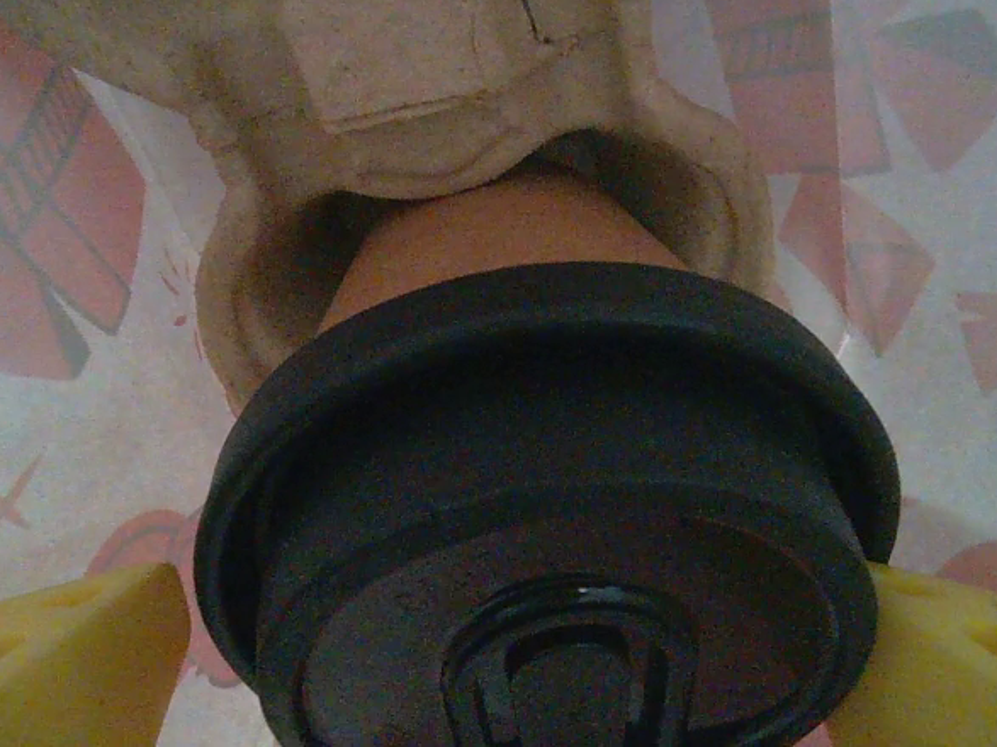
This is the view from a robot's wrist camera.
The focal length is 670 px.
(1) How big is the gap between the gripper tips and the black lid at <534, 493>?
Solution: Around 1.5 in to the black lid at <534, 493>.
